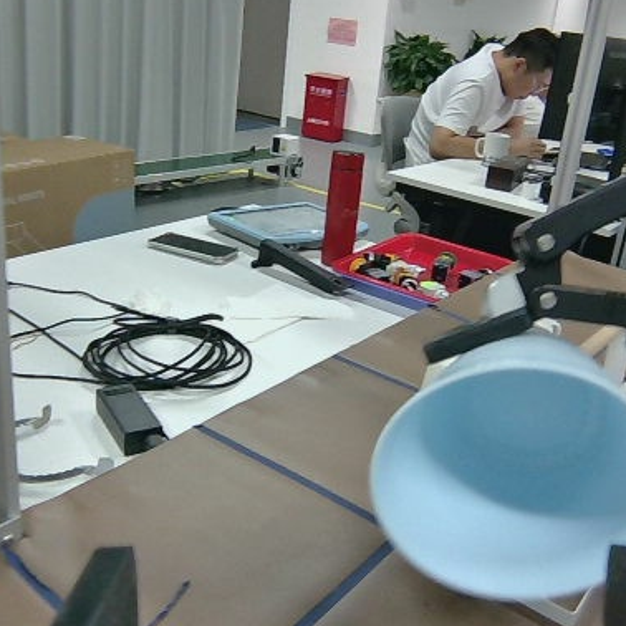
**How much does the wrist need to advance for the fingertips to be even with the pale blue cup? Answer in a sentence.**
Along the tool axis, the pale blue cup sits beyond the tool tip by 14.2 centimeters.

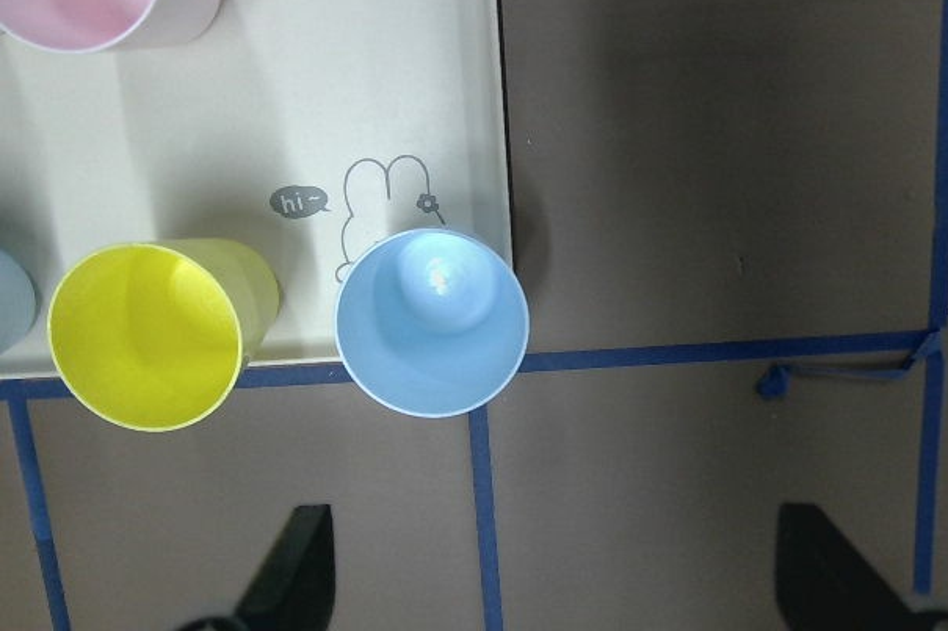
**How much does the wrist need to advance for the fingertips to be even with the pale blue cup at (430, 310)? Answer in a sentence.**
Along the tool axis, the pale blue cup at (430, 310) sits beyond the tool tip by 21.0 centimeters.

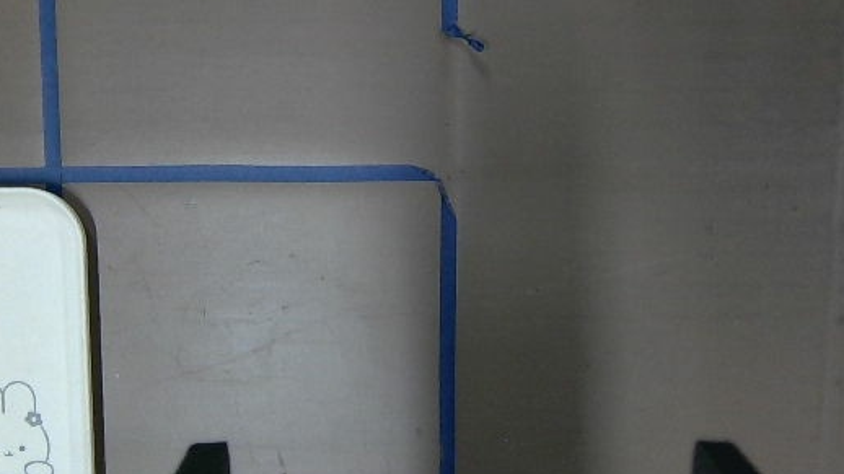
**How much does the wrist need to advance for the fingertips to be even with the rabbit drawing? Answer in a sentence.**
Along the tool axis, the rabbit drawing sits beyond the tool tip by 29.9 centimeters.

